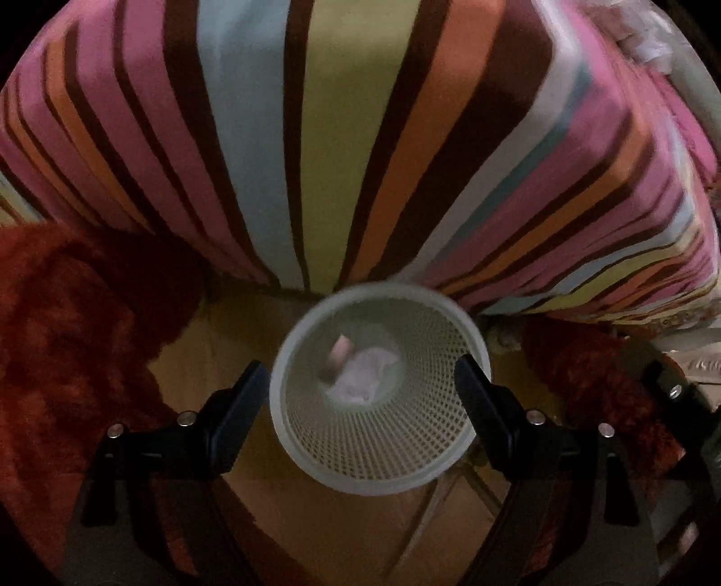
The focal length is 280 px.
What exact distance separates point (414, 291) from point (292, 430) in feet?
0.63

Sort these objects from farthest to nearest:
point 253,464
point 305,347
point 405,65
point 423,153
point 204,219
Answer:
point 253,464
point 305,347
point 204,219
point 423,153
point 405,65

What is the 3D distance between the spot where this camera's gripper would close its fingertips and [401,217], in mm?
82

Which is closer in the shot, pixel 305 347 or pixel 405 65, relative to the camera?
pixel 405 65

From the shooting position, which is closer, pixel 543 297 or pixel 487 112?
pixel 487 112

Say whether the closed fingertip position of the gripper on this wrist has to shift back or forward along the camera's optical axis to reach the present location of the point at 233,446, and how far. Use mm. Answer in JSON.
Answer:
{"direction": "back", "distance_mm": 57}

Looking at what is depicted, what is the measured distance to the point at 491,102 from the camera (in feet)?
0.23

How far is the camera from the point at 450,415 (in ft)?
1.07

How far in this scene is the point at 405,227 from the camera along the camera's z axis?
0.516 ft

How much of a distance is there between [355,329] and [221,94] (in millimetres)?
371

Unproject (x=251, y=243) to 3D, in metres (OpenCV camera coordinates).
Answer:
(-0.079, -0.036, 0.188)

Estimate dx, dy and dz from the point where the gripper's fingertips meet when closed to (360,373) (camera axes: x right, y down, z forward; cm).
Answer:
(0.1, 9.1, 29.7)

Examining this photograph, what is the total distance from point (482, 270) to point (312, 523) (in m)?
0.59

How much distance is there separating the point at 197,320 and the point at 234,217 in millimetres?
367

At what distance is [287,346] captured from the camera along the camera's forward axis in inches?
10.06

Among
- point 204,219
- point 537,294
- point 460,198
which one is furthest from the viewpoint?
point 537,294

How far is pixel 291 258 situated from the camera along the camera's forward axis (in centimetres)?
21.9

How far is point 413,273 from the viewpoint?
0.23 meters

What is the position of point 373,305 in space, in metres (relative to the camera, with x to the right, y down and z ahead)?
(0.016, 0.015, 0.341)

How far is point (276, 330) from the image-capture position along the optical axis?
1.511 feet

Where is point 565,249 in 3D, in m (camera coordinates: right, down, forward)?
(0.142, -0.030, 0.152)

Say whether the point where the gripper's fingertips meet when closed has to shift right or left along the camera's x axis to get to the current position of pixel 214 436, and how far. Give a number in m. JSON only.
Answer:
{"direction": "left", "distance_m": 0.042}

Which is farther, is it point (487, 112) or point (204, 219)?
point (204, 219)

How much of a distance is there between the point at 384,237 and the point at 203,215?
0.12m

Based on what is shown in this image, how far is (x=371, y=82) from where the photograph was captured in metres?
0.07

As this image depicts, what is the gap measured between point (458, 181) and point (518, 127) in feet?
0.13

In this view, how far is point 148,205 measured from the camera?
0.14 metres
